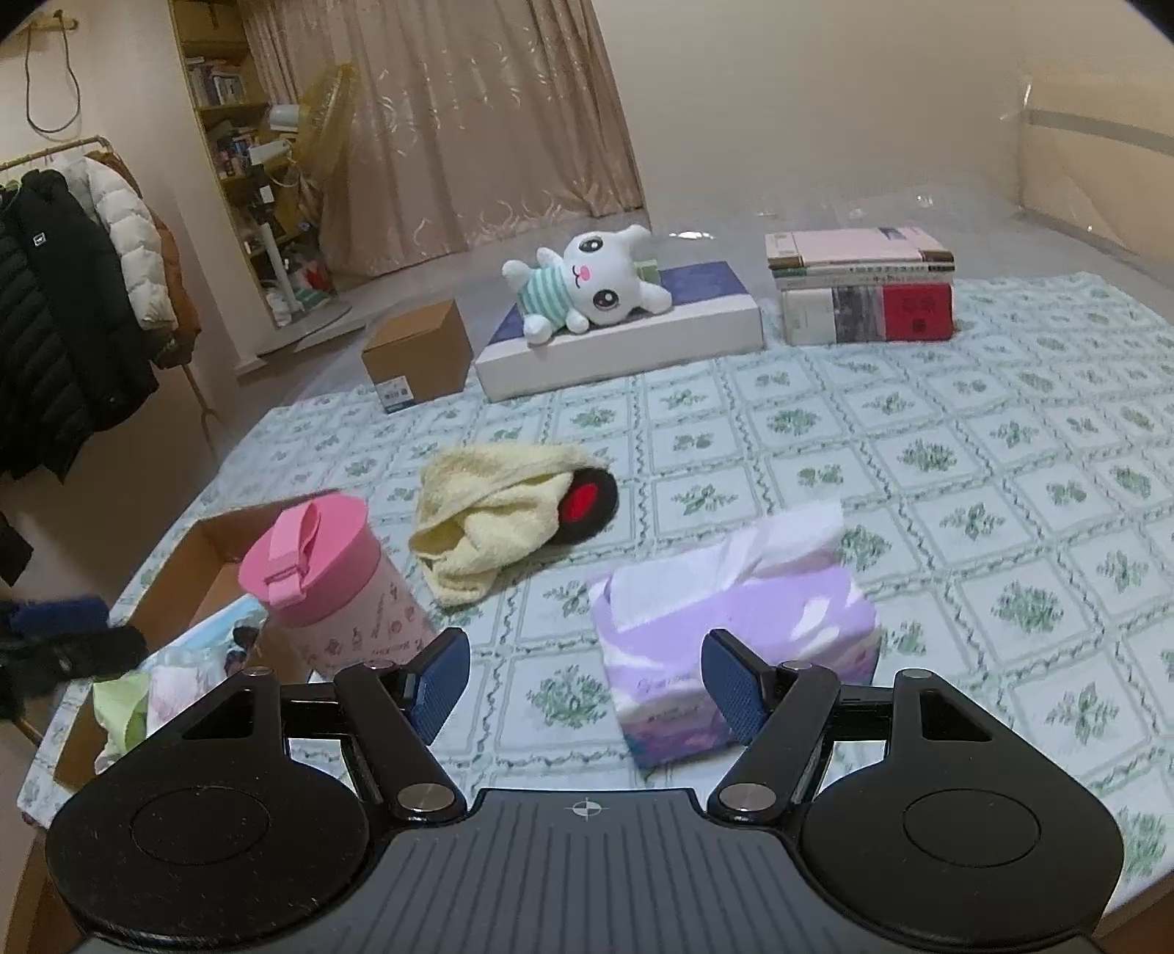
The pink tumbler at x=320, y=571 and the cardboard box at x=417, y=356: which one is nearer to the camera?
pink tumbler

the yellow towel at x=486, y=508 broader than 9.7 centimeters
Yes or no?
yes

